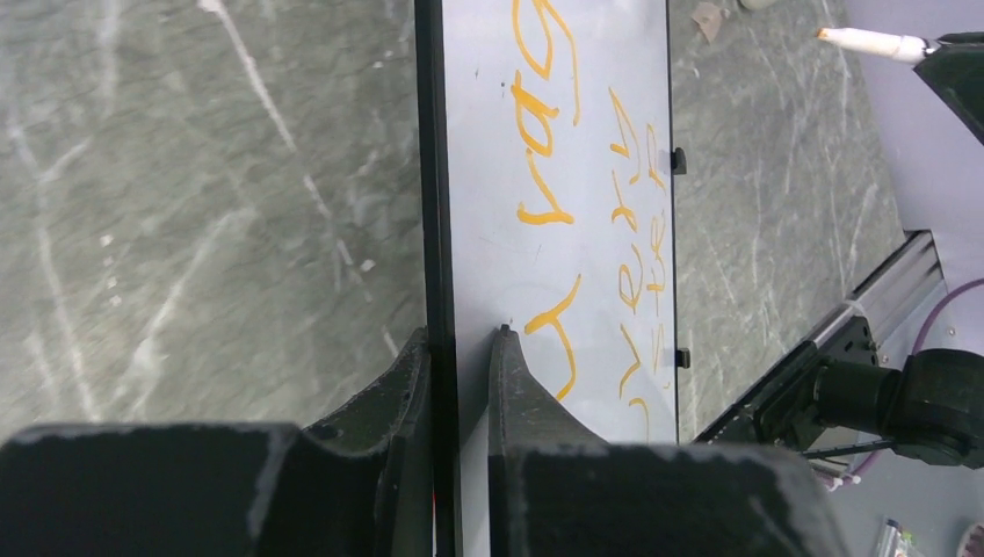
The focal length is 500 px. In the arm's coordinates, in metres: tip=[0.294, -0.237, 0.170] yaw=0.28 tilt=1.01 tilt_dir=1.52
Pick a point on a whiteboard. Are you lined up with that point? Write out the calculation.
Whiteboard: pixel (555, 63)
Where the gripper would land, going straight down: (352, 320)
Gap right in the image ~ 0.042 m
Gap up in the image ~ 0.101 m
Image right, in the arm's axes = (cos(yaw), sin(yaw)) = (cos(0.28), sin(0.28)) = (0.961, 0.276)
Image up, in the arm's axes = (-sin(yaw), cos(yaw)) = (-0.276, 0.961)
Move = gap right * image right + gap up * image up = 0.042 * (0.961, 0.276) + 0.101 * (-0.276, 0.961) = (0.012, 0.109) m
Target = tip + move = (0.294, -0.237) + (0.012, 0.109) = (0.306, -0.128) m
Length of the move = sqrt(0.012**2 + 0.109**2) = 0.110 m
Lined up (within 0.02 m)? 0.110 >= 0.02, so no
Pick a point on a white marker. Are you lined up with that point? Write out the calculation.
White marker: pixel (906, 49)
Where the gripper would land, going straight down: (352, 320)
Gap right in the image ~ 0.176 m
Gap up in the image ~ 0.115 m
Image right, in the arm's axes = (cos(yaw), sin(yaw)) = (cos(0.28), sin(0.28)) = (0.961, 0.276)
Image up, in the arm's axes = (-sin(yaw), cos(yaw)) = (-0.276, 0.961)
Move = gap right * image right + gap up * image up = 0.176 * (0.961, 0.276) + 0.115 * (-0.276, 0.961) = (0.137, 0.159) m
Target = tip + move = (0.294, -0.237) + (0.137, 0.159) = (0.431, -0.078) m
Length of the move = sqrt(0.137**2 + 0.159**2) = 0.210 m
Lined up (within 0.02 m)? 0.210 >= 0.02, so no
